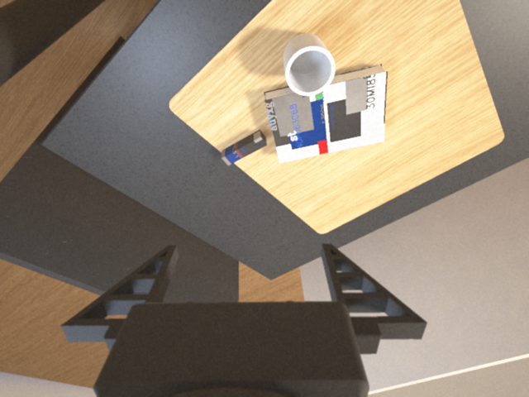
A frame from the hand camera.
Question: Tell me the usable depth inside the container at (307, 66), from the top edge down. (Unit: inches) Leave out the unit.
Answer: 2.1

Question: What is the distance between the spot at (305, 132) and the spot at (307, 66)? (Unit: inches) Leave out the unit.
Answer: 3.8

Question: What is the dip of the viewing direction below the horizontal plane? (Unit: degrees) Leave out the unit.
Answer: 45

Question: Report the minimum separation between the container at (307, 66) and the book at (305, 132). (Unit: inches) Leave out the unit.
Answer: 0.3

